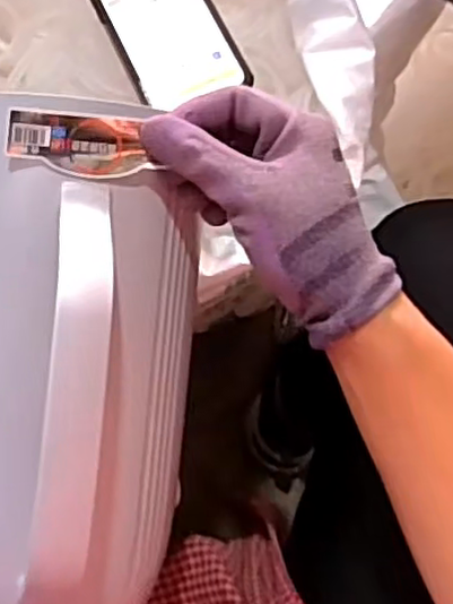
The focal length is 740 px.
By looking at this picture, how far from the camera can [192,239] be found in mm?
415

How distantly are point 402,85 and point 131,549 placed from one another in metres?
0.605

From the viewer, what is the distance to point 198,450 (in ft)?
3.104

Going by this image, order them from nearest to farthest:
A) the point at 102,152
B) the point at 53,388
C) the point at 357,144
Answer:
the point at 53,388
the point at 102,152
the point at 357,144

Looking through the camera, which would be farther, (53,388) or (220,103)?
(220,103)

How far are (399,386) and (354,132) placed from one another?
221 mm

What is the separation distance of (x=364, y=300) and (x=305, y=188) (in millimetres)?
56

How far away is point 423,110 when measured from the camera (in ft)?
2.812

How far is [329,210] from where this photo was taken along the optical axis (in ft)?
1.159

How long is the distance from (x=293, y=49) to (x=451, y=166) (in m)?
0.404

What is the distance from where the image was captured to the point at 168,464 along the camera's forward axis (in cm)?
43.4

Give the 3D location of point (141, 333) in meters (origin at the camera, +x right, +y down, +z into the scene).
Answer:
(-0.045, 0.014, 0.392)

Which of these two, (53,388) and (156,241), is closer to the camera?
(53,388)

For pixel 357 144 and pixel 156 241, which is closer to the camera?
pixel 156 241

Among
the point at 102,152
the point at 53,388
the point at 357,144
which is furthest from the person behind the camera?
the point at 357,144

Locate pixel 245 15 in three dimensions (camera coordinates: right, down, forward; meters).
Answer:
(0.018, -0.227, 0.562)

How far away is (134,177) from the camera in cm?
37.0

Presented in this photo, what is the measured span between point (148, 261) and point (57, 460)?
4.29 inches

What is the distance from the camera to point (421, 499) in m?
0.392

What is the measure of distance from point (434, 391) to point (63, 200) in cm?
19.0

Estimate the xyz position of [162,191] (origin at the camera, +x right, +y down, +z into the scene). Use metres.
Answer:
(-0.034, -0.058, 0.384)

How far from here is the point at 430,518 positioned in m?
0.395

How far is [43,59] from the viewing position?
54.2 cm
